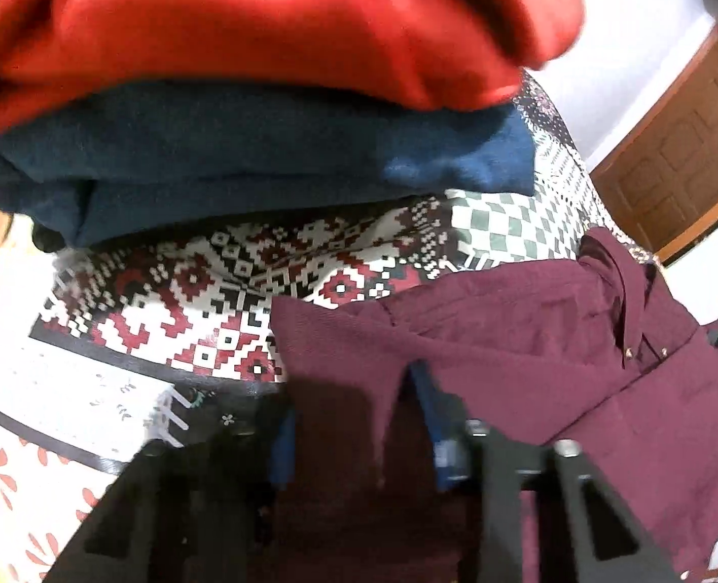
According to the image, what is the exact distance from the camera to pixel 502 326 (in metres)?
0.15

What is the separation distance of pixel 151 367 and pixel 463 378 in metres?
0.13

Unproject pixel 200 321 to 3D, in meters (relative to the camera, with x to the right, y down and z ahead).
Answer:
(-0.072, 0.014, 0.129)

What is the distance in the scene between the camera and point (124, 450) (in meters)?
0.09

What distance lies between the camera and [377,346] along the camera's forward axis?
4.38 inches

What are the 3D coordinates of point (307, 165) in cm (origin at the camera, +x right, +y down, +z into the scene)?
(-1.5, -3.6, 8.4)

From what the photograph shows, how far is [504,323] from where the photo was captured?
0.15 metres

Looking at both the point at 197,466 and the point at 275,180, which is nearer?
the point at 197,466

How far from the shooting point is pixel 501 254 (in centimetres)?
18.6

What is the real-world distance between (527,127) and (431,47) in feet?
0.26

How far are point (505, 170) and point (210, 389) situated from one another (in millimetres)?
149

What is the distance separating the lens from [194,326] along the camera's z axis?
12.7 cm

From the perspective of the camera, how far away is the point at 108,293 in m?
0.11

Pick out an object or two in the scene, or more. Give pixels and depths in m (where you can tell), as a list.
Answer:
- red garment (259, 30)
- navy garment (259, 162): 0.079 m

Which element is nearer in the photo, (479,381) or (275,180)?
(275,180)

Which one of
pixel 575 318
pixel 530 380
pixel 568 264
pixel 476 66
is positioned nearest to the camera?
pixel 476 66

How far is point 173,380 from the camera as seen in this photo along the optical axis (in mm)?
112

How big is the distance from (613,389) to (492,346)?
119mm
